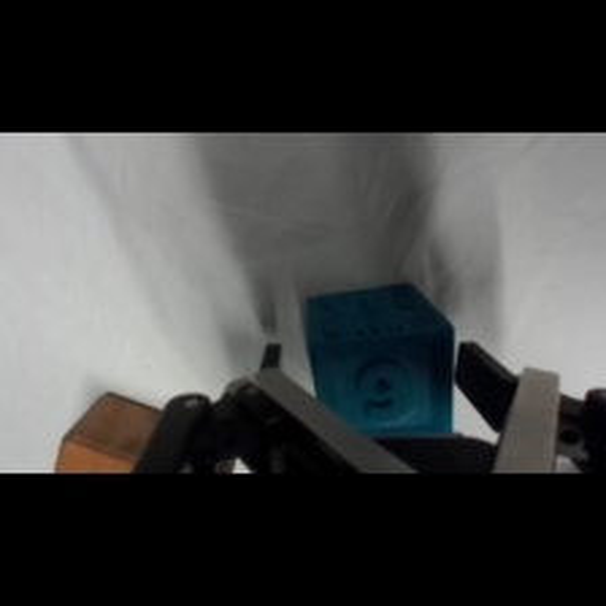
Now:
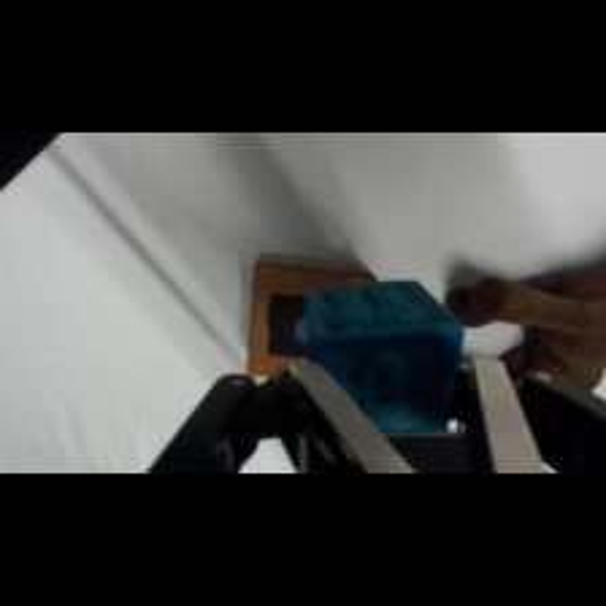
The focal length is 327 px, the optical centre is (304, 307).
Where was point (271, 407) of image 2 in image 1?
on the gripper
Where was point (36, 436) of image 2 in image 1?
out of view
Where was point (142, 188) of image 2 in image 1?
out of view
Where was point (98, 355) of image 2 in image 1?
out of view
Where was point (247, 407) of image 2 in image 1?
on the gripper
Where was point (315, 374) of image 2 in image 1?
on the gripper
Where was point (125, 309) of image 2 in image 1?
out of view
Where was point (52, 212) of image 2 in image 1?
out of view
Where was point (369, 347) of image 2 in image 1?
moved
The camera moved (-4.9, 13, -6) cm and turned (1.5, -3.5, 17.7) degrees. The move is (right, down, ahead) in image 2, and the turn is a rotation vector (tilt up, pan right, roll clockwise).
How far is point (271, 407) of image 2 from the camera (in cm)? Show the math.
Match in image 1: it moves with the camera, so can't triangulate
Depth: about 10.7 cm
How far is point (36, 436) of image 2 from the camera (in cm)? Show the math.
Match in image 1: out of view, so can't triangulate
Depth: about 30.6 cm
